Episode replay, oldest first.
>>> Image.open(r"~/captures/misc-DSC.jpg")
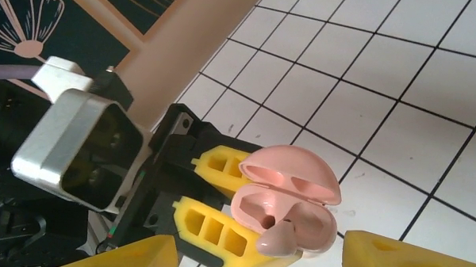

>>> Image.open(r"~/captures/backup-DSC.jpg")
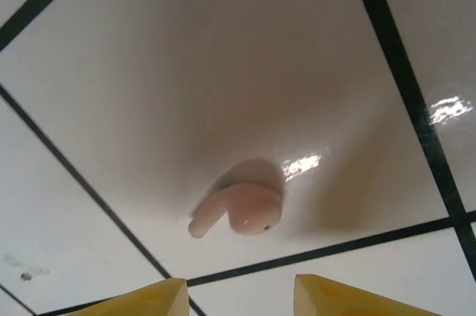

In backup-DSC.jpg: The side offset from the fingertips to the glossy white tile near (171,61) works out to 1.7 cm left.
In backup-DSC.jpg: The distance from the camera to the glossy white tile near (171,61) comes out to 8.4 cm.
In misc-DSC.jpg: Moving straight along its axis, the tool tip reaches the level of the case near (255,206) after 4.8 cm.
